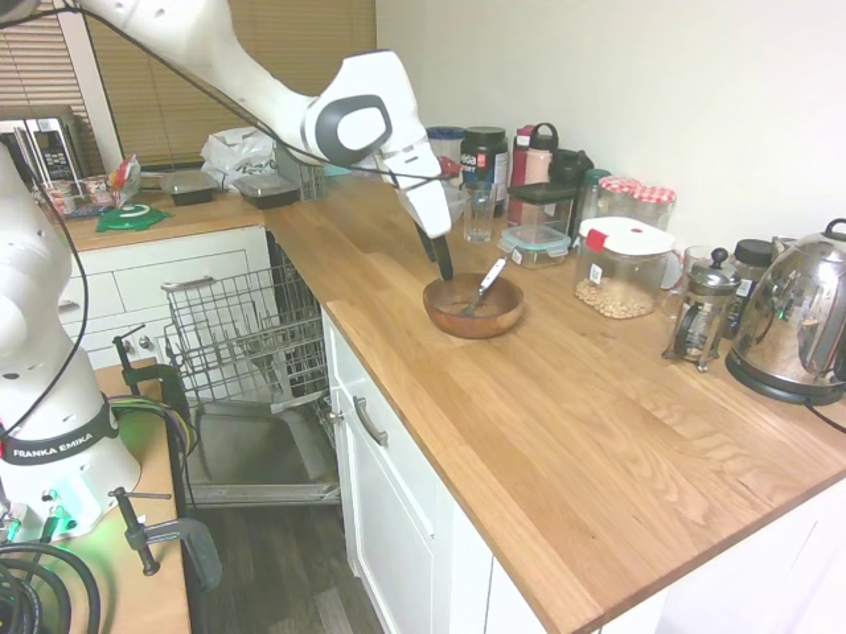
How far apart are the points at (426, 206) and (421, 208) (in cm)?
0.8
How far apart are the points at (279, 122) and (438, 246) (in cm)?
29.4
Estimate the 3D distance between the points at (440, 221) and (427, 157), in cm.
9.1
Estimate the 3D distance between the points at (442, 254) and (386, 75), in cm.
26.9
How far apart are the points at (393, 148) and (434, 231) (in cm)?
13.3
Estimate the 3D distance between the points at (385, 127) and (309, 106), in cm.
10.5
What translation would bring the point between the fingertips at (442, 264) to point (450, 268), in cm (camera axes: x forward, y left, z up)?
-4.8, -1.1, -1.1
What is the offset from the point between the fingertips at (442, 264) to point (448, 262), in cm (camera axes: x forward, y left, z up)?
-5.6, -0.9, -0.1
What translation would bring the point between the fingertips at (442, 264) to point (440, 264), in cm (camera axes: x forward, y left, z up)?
-5.8, 0.4, -0.6
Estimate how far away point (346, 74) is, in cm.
68.5
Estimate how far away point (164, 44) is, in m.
0.55
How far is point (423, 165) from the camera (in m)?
0.72
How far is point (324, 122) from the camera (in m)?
0.66
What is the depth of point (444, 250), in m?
0.81
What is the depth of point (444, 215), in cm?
74.0
